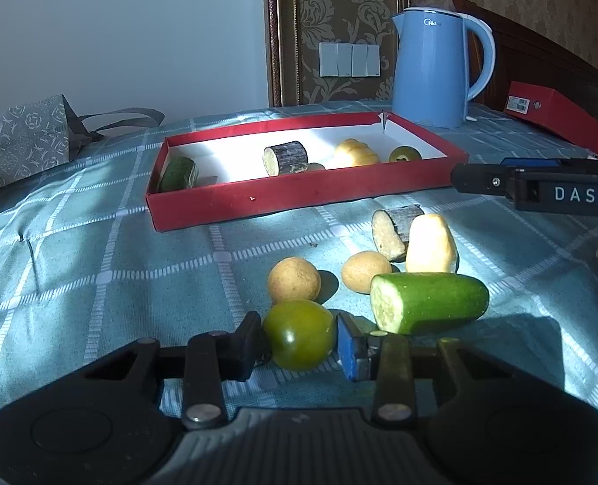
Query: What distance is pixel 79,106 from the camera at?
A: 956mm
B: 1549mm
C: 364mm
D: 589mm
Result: D
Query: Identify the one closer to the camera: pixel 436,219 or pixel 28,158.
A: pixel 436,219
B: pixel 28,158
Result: A
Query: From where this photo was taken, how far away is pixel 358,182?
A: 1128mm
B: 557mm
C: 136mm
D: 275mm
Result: D
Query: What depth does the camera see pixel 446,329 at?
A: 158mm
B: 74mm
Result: A
